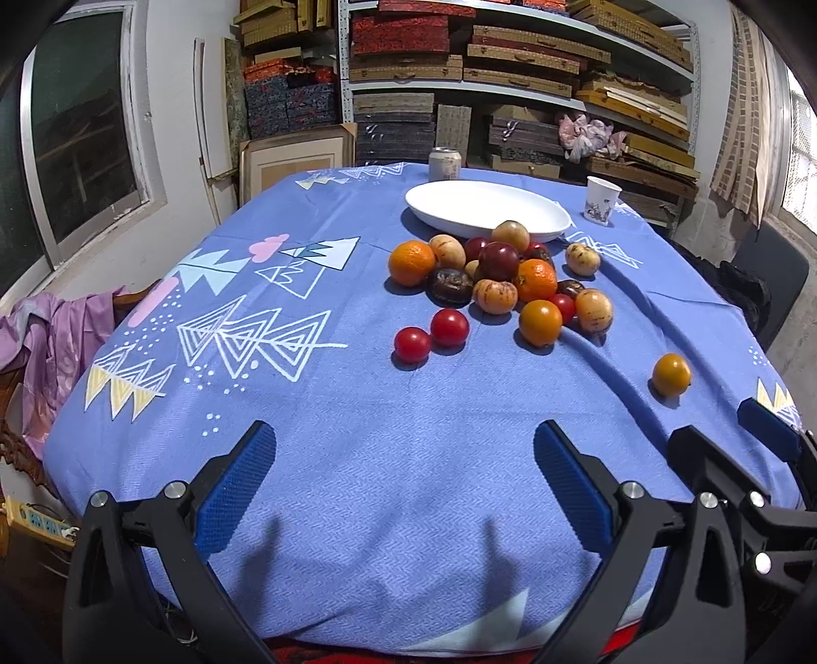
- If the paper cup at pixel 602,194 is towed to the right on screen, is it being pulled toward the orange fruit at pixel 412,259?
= no
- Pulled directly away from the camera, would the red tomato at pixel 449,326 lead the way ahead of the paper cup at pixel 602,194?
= no
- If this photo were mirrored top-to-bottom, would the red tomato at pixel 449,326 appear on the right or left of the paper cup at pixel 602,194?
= left
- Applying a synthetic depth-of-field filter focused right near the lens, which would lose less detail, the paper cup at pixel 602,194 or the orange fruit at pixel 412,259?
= the orange fruit
